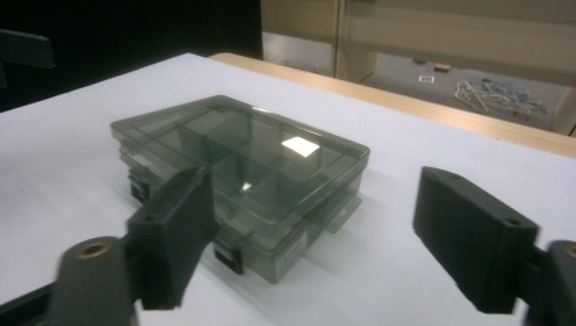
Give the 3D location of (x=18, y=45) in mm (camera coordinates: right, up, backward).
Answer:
(-225, 99, -247)

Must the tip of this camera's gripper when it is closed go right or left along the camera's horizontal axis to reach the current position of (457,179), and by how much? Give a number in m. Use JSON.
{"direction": "right", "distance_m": 0.040}

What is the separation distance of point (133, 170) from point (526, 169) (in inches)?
14.96

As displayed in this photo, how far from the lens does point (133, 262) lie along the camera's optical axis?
0.218 ft

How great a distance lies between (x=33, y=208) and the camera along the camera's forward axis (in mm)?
278

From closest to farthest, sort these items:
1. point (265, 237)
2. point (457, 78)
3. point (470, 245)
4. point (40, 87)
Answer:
point (470, 245), point (265, 237), point (40, 87), point (457, 78)

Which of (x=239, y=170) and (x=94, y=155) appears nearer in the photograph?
(x=239, y=170)

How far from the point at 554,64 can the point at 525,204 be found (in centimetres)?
138.8

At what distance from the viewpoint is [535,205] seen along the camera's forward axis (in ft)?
0.85

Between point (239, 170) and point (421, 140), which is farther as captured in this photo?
point (421, 140)

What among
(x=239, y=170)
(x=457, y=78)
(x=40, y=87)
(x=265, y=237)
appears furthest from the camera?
(x=457, y=78)

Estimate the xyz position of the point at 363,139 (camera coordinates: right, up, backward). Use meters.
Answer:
(0.091, 0.028, -0.352)

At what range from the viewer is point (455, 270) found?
7.9 centimetres

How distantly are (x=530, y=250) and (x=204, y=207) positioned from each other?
84 millimetres

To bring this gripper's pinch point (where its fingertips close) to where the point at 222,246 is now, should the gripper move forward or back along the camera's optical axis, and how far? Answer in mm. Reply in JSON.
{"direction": "forward", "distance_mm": 94}

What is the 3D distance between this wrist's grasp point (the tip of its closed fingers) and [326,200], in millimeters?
110

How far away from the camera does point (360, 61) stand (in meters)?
2.00

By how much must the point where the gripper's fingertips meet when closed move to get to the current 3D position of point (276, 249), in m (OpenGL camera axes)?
(-0.016, -0.048, -0.073)

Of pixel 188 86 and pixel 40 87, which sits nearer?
pixel 188 86

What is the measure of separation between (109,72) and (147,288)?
3.366 ft

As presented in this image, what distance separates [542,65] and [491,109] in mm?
501

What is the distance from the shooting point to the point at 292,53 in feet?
8.62

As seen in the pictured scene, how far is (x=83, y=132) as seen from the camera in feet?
1.27

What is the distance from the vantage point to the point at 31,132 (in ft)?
1.28

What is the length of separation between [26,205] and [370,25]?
5.457 ft

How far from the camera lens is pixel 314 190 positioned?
21.0cm

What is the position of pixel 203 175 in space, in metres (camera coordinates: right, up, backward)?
(-0.027, -0.004, -0.094)
